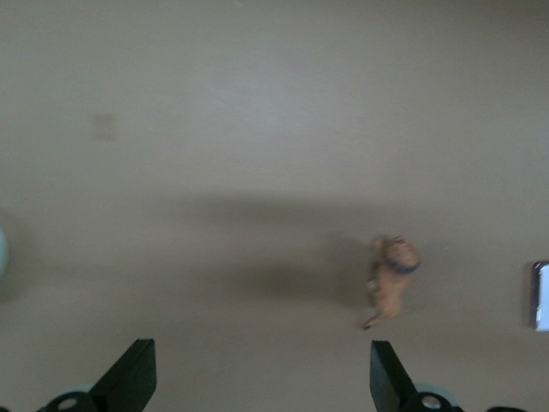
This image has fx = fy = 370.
more distant of the spot at [512, 393] / the spot at [242, 71]: spot at [512, 393]
sensor-to-spot at [288, 132] distance (centimetres): 40.7
Euclidean distance the spot at [288, 132] to the spot at [242, 71] (centimetres): 8.1
direct distance the spot at [64, 256]–the spot at [512, 393] (centimetres): 58.4
estimated depth of the spot at [477, 190] (centimetres): 41.9
